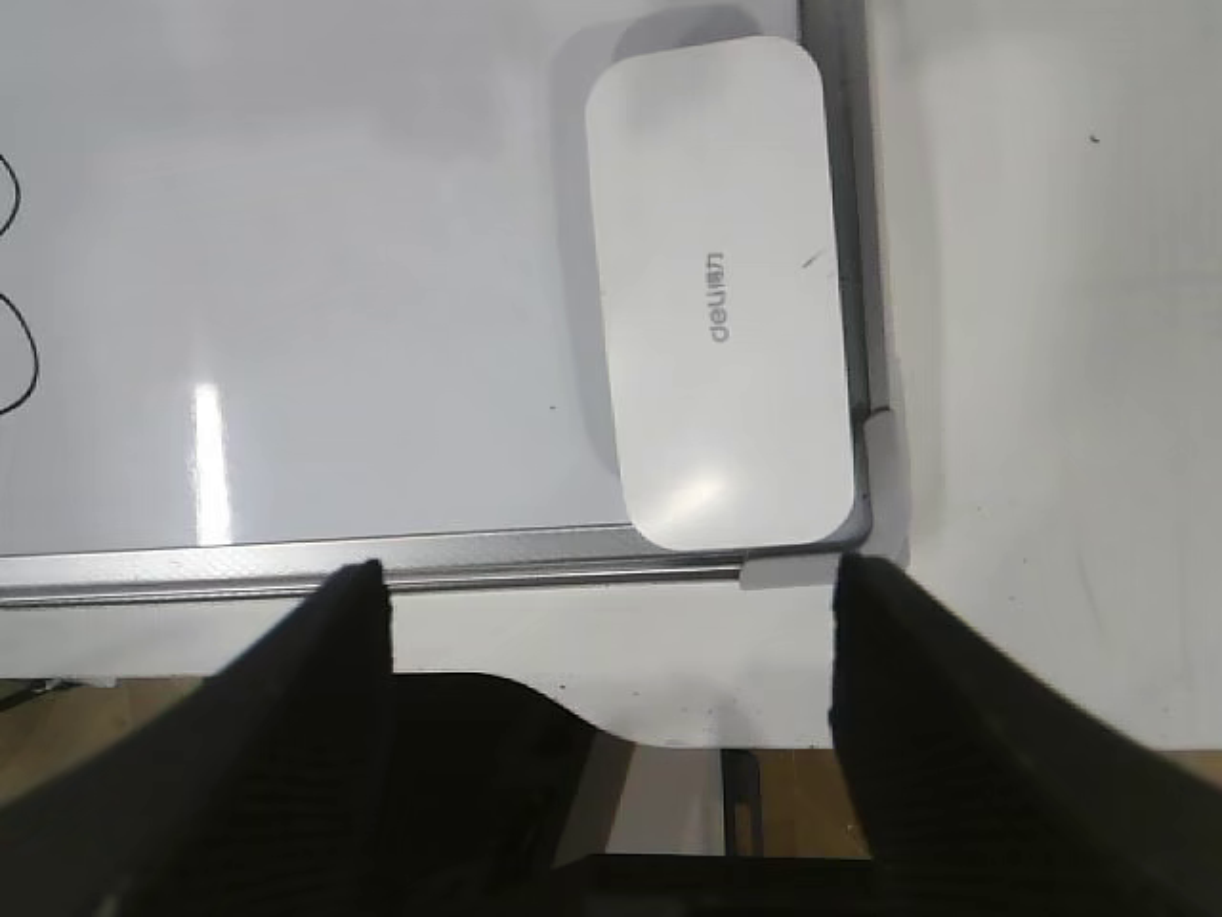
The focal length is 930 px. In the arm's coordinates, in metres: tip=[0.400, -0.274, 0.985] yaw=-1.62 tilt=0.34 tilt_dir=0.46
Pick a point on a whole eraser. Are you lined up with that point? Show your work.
Whole eraser: at (718, 285)
Where the gripper would land: (681, 452)
Offset right in the image ≈ 0.009 m
Offset up in the image ≈ 0.044 m
Image right, in the arm's axes = (cos(yaw), sin(yaw)) = (cos(-1.62), sin(-1.62)) = (-0.049, -0.999)
Image up, in the arm's axes = (-sin(yaw), cos(yaw)) = (0.999, -0.049)
Move = offset right * image right + offset up * image up = 0.009 * (-0.049, -0.999) + 0.044 * (0.999, -0.049) = (0.044, -0.011) m
Goal = tip + move = (0.400, -0.274) + (0.044, -0.011) = (0.444, -0.285) m
Distance to move = sqrt(0.044^2 + (-0.011)^2) = 0.045 m
Lined up (within 0.02 m)? 0.045 >= 0.02, so no
